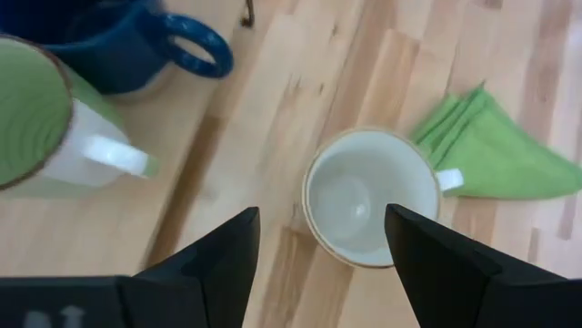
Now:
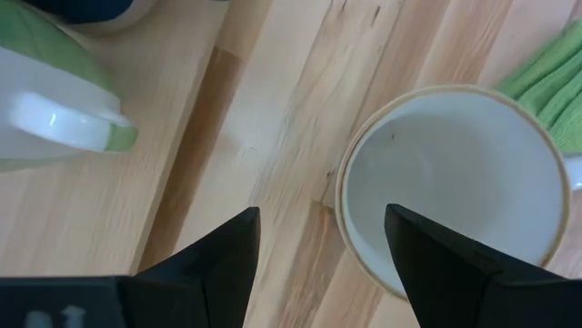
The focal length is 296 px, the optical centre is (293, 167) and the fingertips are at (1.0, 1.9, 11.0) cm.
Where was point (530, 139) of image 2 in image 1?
[419, 167]
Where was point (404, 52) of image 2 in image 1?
[343, 113]
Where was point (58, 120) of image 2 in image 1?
[116, 151]
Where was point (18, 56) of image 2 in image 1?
[90, 110]
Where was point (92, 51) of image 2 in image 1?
[119, 113]
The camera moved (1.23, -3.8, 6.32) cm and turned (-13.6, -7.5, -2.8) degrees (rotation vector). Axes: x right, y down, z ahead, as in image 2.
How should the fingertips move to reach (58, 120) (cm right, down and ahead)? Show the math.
Match in image 1: (116, 151)
Lens distortion: small
Corrected for the turn = (116, 151) rotated by (13.6, 7.5, 2.8) degrees = (161, 74)
Parallax in x = 161 - 58 = 103 px
Pixels from centre = 161 - 293 = -132 px
Depth = (focal length × move right - pixels from centre × move ahead) / parallax = (296 × 1.23 - (-132) × 6.32) / 103 = (364.08 - (-834.24)) / 103 = 1198.32 / 103 = 11.6 cm
Right of the camera ≈ -9.4 cm
Down from the camera ≈ -1.9 cm
Offset = (right, down, depth) - fingertips = (-9.4, -1.9, 11.6) - (1.0, 1.9, 11.0) = (-10.4, -3.8, 0.6) cm
Between the fingers? no
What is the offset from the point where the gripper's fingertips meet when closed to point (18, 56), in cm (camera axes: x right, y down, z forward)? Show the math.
Match in image 1: (90, 110)
Lens distortion: small
Corrected for the turn = (90, 110) rotated by (13.6, 7.5, 2.8) degrees = (134, 31)
Parallax in x = 134 - 18 = 116 px
Pixels from centre = 134 - 293 = -159 px
Depth = (focal length × move right - pixels from centre × move ahead) / parallax = (296 × 1.23 - (-159) × 6.32) / 116 = (364.08 - (-1004.88)) / 116 = 1368.96 / 116 = 11.8 cm
Right of the camera = (x - centre x) × depth / focal length = (18 - 293) × 11.8 / 296 = -11.0 cm
Down from the camera = (y - centre y) × depth / focal length = (56 - 167) × 11.8 / 296 = -4.4 cm
Offset = (right, down, depth) - fingertips = (-11.0, -4.4, 11.8) - (1.0, 1.9, 11.0) = (-12.0, -6.3, 0.8) cm
Between the fingers? no
